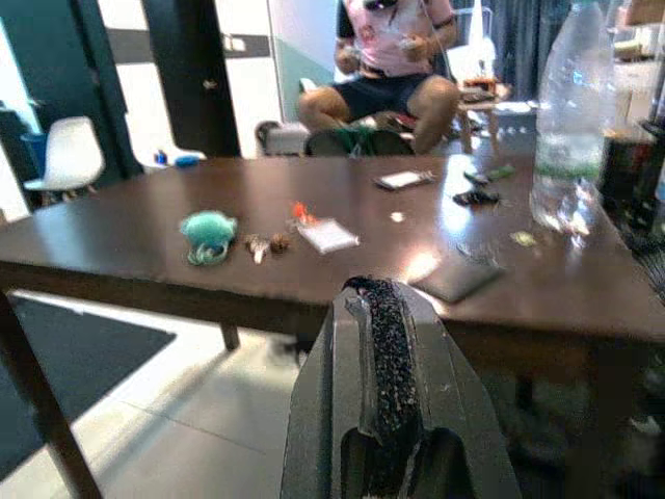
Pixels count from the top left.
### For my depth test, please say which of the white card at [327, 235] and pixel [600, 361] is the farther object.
The white card at [327, 235] is the more distant one.

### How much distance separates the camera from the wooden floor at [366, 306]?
I can't tell, because I don't see any wooden floor.

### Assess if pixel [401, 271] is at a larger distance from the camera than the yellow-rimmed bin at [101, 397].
There isn't a yellow-rimmed bin in this view.

